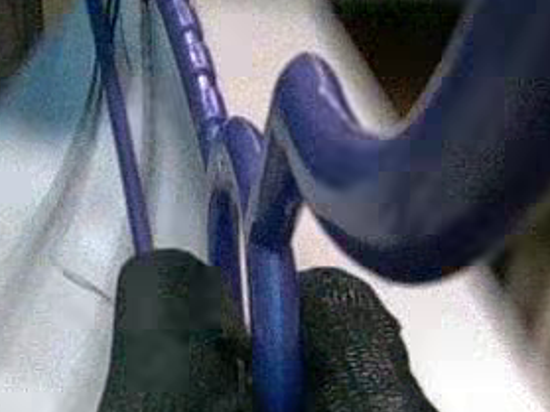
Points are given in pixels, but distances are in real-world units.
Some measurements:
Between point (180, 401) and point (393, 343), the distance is 2cm.
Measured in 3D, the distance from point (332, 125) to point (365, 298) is 2cm.
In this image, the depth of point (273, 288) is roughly 8cm.
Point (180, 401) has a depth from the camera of 6cm.
